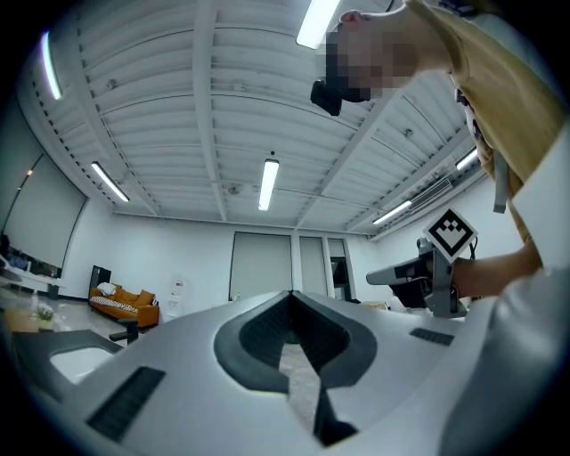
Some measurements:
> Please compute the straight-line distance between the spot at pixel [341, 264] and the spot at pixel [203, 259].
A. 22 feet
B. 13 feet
B. 13 feet
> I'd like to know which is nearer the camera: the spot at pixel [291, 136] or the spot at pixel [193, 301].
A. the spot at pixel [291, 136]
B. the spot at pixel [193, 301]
A. the spot at pixel [291, 136]
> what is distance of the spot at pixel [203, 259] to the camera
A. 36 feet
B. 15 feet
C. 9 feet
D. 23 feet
C. 9 feet
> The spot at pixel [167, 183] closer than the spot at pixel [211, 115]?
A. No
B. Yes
A. No
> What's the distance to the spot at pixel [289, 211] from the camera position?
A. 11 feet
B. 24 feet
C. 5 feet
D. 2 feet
A. 11 feet
